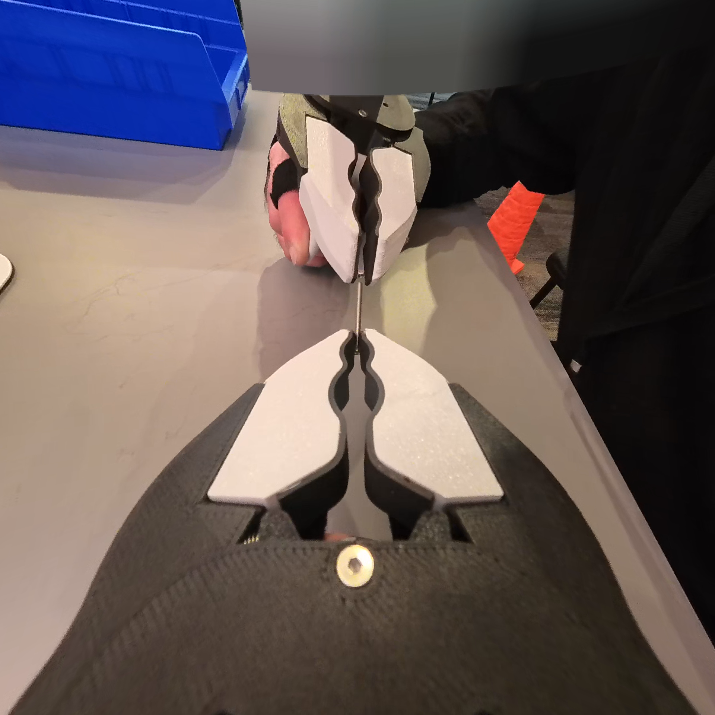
[request] How far off is the point at x=26, y=575 from whoever took this picture in centimeters?
[reply] 13
[request] What distance separates the point at x=279, y=453 from the camera in centimeters?
[reply] 7
[request] Which is further into the scene, the point at x=327, y=401 or the point at x=343, y=345?
[reply] point at x=343, y=345
[request] Measure the point at x=279, y=453 to the point at x=60, y=545, straight line. Report lengths in centimeters.
[reply] 16
[request] need distance the point at x=343, y=345 to the point at x=713, y=555
Report lengths in centimeters.
[reply] 25
